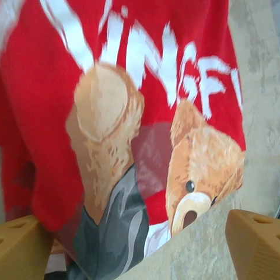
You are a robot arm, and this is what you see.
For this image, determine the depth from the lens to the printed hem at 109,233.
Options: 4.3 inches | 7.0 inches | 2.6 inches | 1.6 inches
4.3 inches
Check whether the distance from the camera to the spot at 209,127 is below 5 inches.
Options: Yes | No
No
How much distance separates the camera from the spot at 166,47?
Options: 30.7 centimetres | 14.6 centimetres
14.6 centimetres
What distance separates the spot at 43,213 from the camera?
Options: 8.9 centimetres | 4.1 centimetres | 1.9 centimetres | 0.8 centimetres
8.9 centimetres
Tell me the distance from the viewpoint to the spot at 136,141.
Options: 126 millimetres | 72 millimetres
126 millimetres
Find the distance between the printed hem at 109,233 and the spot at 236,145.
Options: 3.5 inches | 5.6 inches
5.6 inches
